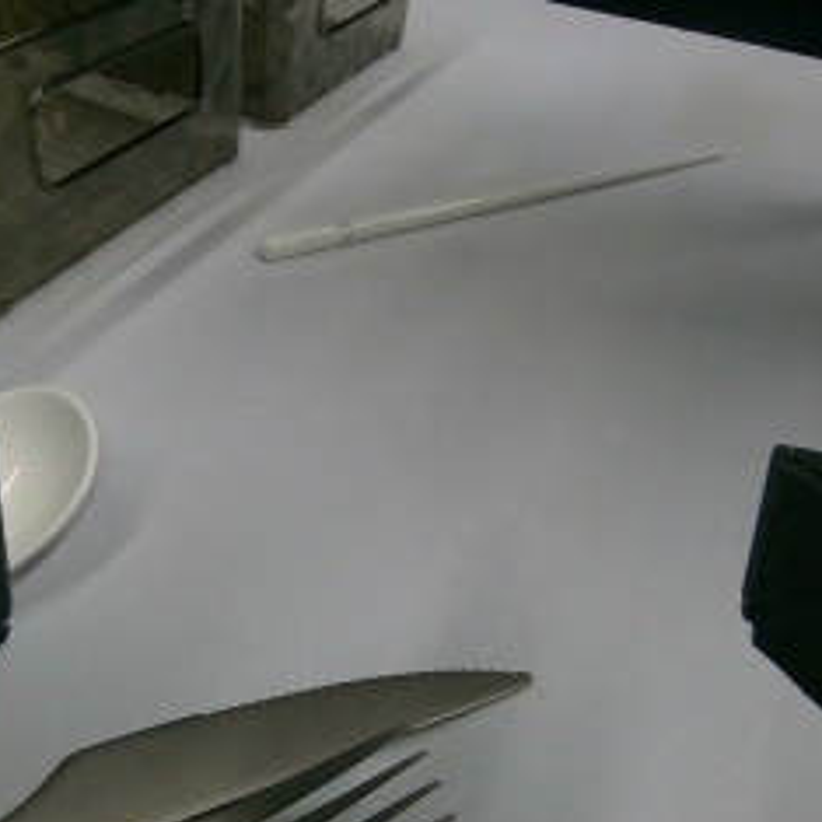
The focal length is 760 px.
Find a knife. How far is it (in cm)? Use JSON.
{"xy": [141, 781], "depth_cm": 14.4}
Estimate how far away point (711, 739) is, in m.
0.16
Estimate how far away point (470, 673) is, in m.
0.17
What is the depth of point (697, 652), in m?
0.18
